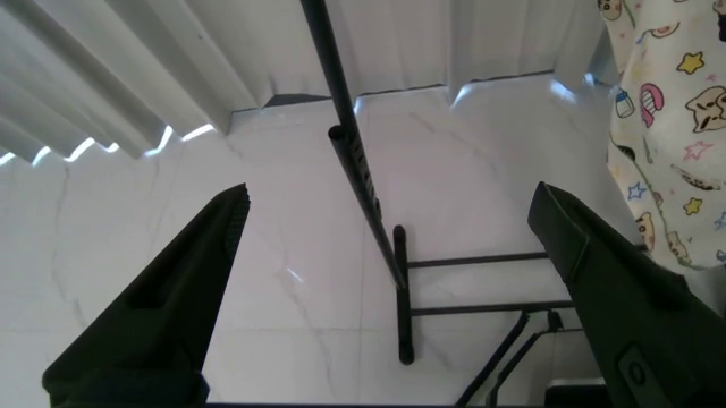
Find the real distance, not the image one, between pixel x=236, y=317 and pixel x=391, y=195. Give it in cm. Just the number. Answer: 63.1
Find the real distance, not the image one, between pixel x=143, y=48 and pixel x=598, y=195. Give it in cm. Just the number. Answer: 148.4
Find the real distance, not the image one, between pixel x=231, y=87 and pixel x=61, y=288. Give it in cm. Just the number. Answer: 95.6
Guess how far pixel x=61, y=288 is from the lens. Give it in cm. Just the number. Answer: 130.1
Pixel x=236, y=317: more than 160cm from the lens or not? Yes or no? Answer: no
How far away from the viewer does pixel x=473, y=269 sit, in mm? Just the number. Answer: 1086
